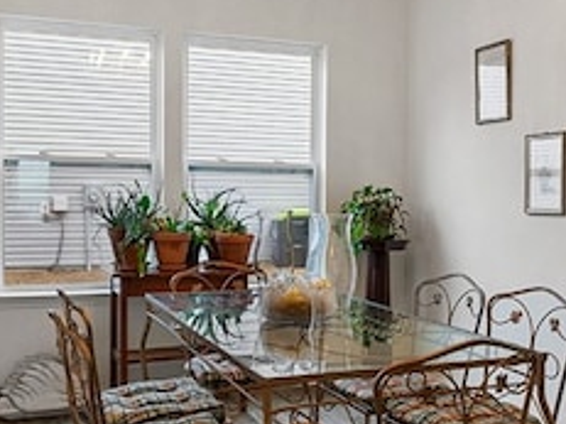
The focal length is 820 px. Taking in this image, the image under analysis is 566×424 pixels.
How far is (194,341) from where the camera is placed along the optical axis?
257 centimetres

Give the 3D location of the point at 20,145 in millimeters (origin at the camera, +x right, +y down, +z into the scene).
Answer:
(-1426, -374, 4591)

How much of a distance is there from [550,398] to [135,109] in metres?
2.73

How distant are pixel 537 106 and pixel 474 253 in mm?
972

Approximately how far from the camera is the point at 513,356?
2.11 meters

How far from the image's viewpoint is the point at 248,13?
489cm

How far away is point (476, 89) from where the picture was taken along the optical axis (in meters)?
4.49

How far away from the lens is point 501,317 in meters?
4.16

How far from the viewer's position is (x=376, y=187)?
5.24 metres

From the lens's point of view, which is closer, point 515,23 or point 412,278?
point 515,23

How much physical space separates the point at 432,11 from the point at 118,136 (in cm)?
204

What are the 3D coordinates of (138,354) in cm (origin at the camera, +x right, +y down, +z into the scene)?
(-74, 73, 439)

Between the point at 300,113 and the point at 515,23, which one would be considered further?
the point at 300,113

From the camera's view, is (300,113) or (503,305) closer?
(503,305)

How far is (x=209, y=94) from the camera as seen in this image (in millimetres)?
4915

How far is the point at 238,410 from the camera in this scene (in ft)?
14.5

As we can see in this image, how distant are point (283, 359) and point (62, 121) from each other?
112 inches

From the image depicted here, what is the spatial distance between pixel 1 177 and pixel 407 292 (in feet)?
8.29

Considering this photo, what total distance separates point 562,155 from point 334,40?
1820 mm

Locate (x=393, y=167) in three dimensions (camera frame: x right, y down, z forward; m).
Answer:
(0.72, -0.29, 5.29)

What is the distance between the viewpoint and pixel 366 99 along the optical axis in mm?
5194
